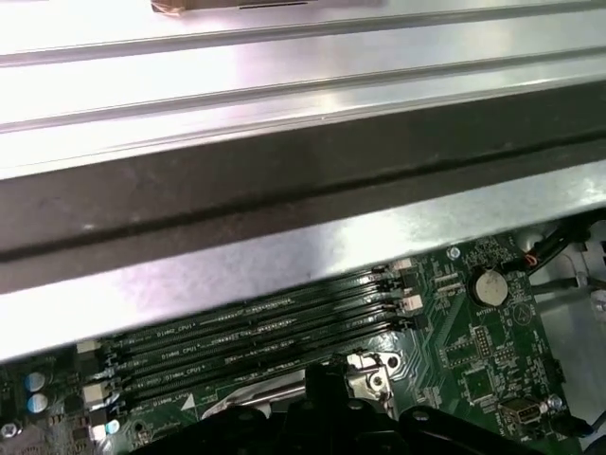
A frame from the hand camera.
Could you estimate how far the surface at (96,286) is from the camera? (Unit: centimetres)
4.0 centimetres

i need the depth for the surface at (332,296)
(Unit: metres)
0.196 metres

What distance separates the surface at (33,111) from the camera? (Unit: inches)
7.9 inches

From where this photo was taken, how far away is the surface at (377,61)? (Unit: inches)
9.7 inches

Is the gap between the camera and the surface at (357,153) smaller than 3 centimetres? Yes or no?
No

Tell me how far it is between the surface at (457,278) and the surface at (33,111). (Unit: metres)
0.251 metres

